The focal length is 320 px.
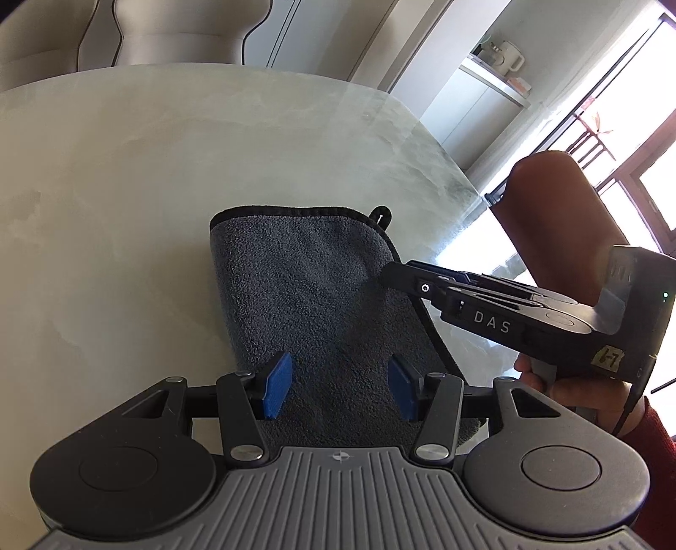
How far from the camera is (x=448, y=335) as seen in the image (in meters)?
0.260

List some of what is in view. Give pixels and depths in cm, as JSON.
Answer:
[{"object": "pale marble table", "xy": [126, 178], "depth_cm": 19.9}, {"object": "grey towel", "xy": [312, 296], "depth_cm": 18.9}]

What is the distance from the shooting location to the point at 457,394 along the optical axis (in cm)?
8.3

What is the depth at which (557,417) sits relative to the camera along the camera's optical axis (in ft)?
0.197

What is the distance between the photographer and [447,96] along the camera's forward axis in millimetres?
1356

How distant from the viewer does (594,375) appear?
13.1 centimetres

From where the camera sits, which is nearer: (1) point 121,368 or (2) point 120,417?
(2) point 120,417

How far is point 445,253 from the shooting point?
31.7 centimetres

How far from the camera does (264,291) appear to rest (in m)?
0.174

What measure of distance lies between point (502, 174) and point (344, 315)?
7.384 feet

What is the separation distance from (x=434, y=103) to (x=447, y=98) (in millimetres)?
87

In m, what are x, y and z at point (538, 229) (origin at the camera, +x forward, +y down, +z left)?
(0.687, -0.144, -0.513)

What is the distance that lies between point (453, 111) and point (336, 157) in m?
1.555

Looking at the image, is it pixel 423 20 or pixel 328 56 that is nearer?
pixel 423 20

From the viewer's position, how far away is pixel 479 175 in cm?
201.0

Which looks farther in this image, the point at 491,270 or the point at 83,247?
the point at 491,270

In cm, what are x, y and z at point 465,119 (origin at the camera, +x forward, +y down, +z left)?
(156.6, -97.6, -74.6)

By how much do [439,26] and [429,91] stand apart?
32.2 centimetres
